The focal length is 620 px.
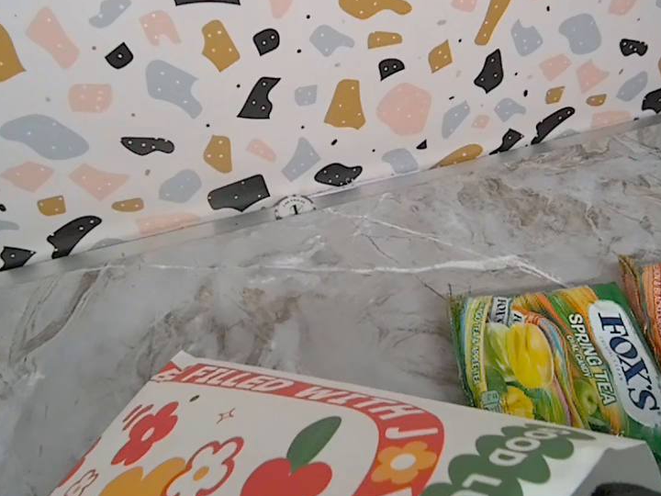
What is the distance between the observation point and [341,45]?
1.701 ft

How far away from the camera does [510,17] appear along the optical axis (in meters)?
0.555

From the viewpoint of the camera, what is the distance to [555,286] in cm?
52.4

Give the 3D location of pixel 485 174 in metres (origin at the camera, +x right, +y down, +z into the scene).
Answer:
(0.157, -0.069, 0.615)

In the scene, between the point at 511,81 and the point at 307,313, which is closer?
the point at 307,313

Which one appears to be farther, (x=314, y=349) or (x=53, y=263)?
(x=53, y=263)

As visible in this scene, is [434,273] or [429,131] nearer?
[434,273]

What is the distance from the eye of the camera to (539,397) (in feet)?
1.389

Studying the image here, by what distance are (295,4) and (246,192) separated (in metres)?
0.181

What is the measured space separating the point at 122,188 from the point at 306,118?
6.75 inches

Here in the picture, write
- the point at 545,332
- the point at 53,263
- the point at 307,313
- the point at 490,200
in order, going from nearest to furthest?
the point at 545,332, the point at 307,313, the point at 53,263, the point at 490,200

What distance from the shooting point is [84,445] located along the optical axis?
433mm

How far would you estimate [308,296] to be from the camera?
0.515 meters

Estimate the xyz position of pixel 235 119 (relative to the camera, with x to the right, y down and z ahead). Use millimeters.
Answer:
(-82, -105, 534)

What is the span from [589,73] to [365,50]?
0.266 m

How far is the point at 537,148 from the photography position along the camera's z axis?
670 millimetres

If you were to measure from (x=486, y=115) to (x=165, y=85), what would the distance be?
0.324 metres

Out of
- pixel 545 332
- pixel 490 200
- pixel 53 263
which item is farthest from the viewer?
pixel 490 200

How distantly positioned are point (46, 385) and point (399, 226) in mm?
311

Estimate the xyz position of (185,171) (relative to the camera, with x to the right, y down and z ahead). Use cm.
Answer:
(-12.9, -6.5, 55.2)

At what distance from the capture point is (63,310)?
507 millimetres

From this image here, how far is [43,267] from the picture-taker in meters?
0.549

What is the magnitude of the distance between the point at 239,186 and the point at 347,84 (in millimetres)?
136
